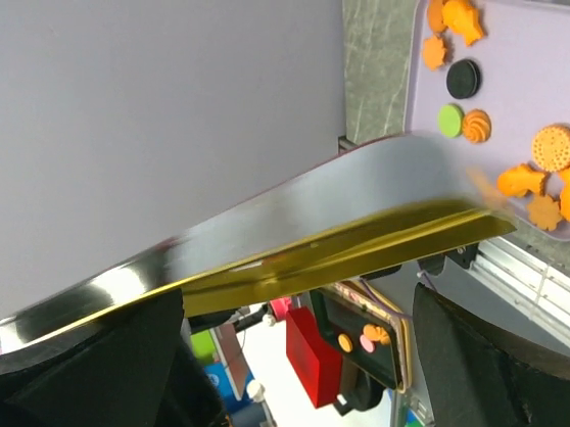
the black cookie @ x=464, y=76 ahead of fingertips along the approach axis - 38.5 centimeters
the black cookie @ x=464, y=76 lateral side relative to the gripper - Right
